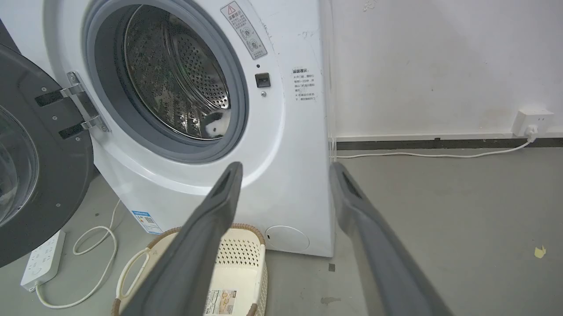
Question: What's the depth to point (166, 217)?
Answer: 0.620m.

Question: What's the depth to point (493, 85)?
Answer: 0.693m.

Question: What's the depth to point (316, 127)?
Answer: 0.343m.

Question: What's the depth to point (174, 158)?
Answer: 0.494m.

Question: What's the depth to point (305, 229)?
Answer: 0.497m.

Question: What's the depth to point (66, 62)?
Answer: 0.421m.

